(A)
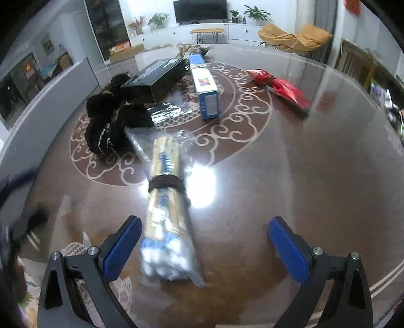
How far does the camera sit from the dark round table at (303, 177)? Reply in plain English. Approximately 0.123 metres.
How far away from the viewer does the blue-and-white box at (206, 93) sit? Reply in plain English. It's roughly 0.140 metres from the lens.
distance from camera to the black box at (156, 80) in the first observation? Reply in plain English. Roughly 0.180 metres.
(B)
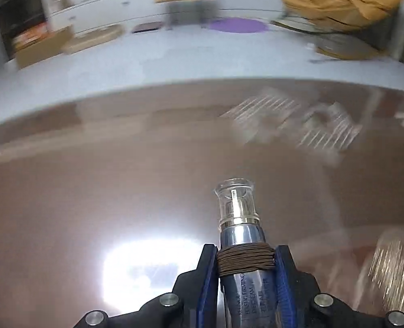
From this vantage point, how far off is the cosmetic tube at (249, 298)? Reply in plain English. 0.090 metres, roughly.
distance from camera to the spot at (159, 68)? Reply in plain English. Estimated at 1.553 metres.
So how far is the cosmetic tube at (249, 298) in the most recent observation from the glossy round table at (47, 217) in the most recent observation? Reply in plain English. I'd say 0.162 metres.
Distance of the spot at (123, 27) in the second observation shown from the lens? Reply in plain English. Looks like 2.098 metres.
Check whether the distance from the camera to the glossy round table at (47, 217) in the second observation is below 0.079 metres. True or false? false
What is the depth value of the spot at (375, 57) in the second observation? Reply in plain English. It's 1.566 metres away.
